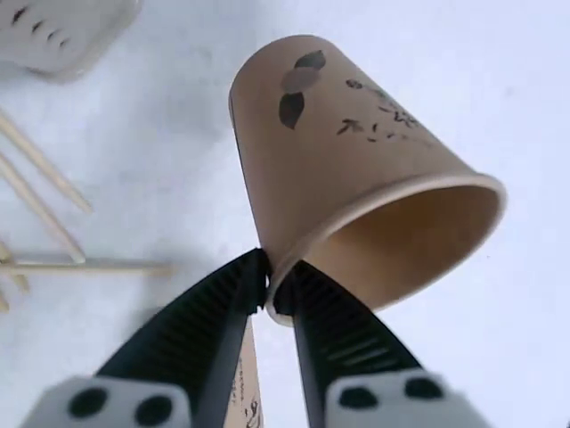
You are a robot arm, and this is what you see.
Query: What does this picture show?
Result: A black-fingered gripper holds a tilted brown paper cup with a leaf print by its rim above a white surface, with thin wooden sticks and part of a white container with slots off to the left.
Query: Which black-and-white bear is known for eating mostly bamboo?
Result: The giant panda is known for eating mostly bamboo.
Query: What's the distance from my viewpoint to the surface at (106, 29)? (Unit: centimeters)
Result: 19.7cm
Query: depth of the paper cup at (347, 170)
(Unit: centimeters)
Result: 11.4cm
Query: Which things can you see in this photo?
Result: A brown paper cup with a printed design, a gripper with black fingers, several thin wooden sticks, part of a white slotted container, and part of another brown printed item.
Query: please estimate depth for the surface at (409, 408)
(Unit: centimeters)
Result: 7.3cm
